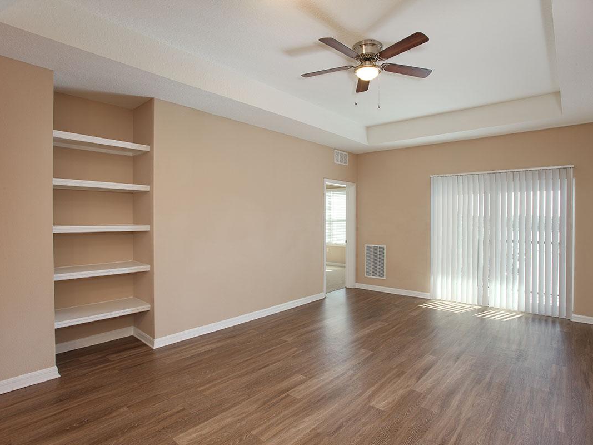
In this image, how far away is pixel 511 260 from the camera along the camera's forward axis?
489cm

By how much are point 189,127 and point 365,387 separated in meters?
3.29

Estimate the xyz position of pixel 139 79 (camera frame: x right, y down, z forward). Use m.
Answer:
(-1.47, -1.34, 3.13)

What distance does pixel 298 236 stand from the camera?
5380 mm

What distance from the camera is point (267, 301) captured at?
484 cm

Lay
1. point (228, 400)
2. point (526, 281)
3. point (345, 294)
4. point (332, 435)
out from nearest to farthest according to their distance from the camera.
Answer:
point (332, 435), point (228, 400), point (526, 281), point (345, 294)

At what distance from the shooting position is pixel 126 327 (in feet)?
13.0

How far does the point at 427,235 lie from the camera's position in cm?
575

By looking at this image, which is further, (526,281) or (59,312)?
(526,281)

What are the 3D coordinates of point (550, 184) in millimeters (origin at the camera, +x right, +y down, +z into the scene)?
(3615, -541, 4594)

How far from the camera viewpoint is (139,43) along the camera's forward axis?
2.92 metres

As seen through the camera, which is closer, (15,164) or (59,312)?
(15,164)

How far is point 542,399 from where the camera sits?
254 cm

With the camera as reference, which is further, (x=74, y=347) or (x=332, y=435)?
(x=74, y=347)

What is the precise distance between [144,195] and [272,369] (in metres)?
2.34

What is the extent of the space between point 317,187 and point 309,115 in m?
1.42

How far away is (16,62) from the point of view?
2.77m

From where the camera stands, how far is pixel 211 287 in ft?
13.6

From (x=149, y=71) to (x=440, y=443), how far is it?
3.65 metres

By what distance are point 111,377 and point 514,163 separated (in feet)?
18.8

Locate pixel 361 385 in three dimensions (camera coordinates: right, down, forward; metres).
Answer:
(0.56, 1.39, 2.80)

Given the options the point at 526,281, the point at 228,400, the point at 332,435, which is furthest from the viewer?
the point at 526,281

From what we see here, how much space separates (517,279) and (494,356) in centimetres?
203
